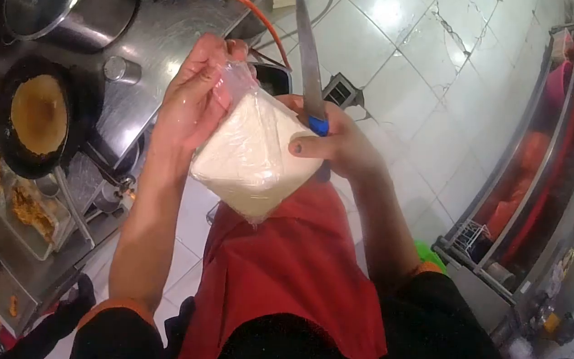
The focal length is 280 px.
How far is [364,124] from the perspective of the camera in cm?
144.7

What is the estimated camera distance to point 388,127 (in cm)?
145.9

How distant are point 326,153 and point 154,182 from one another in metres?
0.199

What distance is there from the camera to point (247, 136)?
279mm

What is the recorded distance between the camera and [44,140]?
515 mm

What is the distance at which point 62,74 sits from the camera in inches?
19.52

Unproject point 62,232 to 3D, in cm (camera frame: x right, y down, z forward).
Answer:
(-71.3, 19.3, 68.4)

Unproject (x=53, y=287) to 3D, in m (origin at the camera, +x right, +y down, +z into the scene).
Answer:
(-0.802, 0.418, 0.687)

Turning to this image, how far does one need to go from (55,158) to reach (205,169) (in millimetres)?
529

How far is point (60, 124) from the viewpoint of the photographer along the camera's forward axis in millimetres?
516

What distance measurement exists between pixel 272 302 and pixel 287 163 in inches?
5.73

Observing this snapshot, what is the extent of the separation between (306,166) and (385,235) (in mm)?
161

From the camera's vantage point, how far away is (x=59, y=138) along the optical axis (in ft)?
1.704

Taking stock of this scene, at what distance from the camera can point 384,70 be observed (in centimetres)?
137.4

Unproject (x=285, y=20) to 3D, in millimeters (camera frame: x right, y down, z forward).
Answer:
(19, -784, 1241)

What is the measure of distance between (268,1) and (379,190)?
981 millimetres

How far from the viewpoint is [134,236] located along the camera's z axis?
301mm
